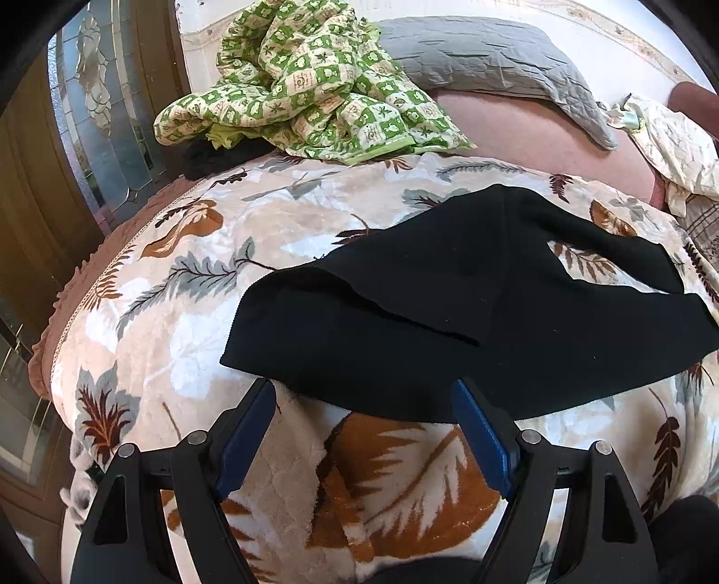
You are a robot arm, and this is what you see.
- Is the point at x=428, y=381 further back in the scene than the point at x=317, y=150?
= no
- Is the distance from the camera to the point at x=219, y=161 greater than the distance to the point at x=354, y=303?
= yes
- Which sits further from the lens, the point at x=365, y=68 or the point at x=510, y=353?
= point at x=365, y=68
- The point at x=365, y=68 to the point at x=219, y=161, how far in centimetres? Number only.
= 32.9
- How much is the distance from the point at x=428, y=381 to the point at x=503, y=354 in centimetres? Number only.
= 4.8
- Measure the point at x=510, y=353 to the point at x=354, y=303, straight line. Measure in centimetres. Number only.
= 9.4
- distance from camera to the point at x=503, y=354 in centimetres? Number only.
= 13.8
